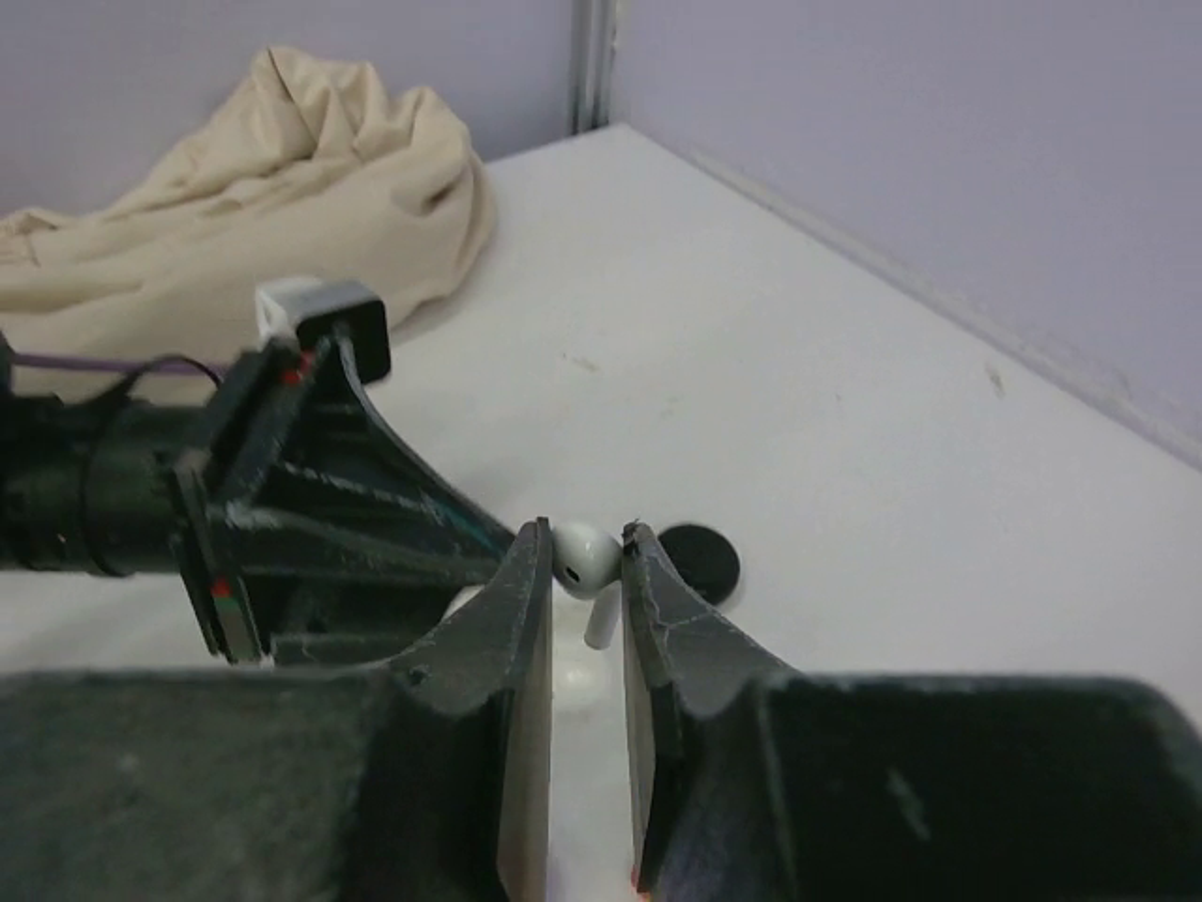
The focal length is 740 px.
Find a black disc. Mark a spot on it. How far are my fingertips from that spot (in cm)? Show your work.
Where the fingertips would meet: pixel (591, 536), depth ~ 14.9 cm
Black disc: pixel (703, 555), depth ~ 37.9 cm
Forward = object depth - fingertip depth = 37.9 - 14.9 = 23.0 cm
Right of the fingertips ~ 5.5 cm
Down from the fingertips ~ 3.6 cm
Straight-line distance = sqrt(forward**2 + right**2 + down**2) = sqrt(23.0**2 + 5.5**2 + 3.6**2) = 23.9 cm
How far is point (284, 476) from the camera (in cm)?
20.4
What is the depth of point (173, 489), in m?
0.19
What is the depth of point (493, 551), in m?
0.21
